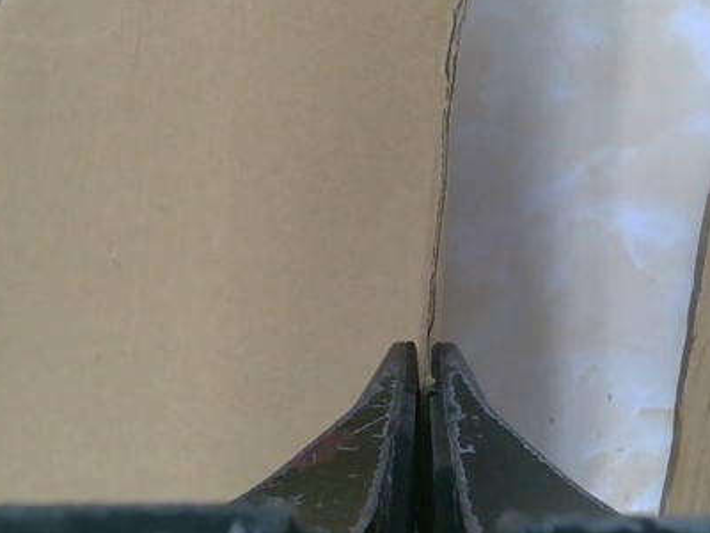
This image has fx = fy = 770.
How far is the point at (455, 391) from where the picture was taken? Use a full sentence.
The camera is separated from the point at (455, 391) by 115 mm.
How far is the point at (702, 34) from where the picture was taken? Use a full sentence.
The camera is separated from the point at (702, 34) by 212 mm.
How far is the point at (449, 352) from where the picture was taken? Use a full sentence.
The camera is separated from the point at (449, 352) by 137 mm.
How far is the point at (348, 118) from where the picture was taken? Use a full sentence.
The camera is separated from the point at (348, 118) by 229 mm.
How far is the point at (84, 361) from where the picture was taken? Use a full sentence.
The camera is separated from the point at (84, 361) by 267 mm.
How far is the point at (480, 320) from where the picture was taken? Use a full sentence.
The camera is separated from the point at (480, 320) by 227 mm.
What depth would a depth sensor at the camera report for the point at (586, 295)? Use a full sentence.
Seen from the camera, the point at (586, 295) lies at a depth of 218 mm.
